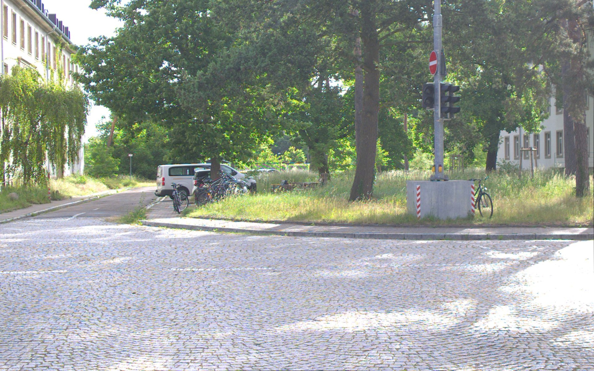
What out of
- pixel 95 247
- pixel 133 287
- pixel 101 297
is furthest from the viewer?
pixel 95 247

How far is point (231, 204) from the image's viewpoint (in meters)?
32.7

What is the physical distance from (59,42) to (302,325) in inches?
2846

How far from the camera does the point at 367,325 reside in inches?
408

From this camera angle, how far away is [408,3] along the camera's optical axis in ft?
97.3

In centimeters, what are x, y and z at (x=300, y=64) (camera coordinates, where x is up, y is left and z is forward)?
(327, -14, 2969)

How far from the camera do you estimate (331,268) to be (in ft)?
52.1

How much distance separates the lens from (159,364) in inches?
323

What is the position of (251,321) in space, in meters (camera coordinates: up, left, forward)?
(-1.38, 0.43, 10.52)

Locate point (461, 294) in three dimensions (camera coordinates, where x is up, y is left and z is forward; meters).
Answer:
(-1.35, -2.01, 12.76)

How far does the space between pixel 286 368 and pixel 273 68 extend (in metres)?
20.9

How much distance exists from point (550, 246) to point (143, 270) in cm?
825

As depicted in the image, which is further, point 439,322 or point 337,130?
point 337,130

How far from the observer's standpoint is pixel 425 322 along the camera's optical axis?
34.3ft

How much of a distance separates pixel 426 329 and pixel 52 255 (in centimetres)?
1009

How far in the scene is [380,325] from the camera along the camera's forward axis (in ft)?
33.8

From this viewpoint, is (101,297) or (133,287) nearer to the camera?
(101,297)

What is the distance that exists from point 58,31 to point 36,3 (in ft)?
41.1

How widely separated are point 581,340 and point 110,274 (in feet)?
25.4

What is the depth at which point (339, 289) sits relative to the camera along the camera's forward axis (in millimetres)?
13403

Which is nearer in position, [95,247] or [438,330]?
[438,330]

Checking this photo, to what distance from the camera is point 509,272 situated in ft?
49.7

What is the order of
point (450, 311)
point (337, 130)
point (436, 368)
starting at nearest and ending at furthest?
point (436, 368)
point (450, 311)
point (337, 130)
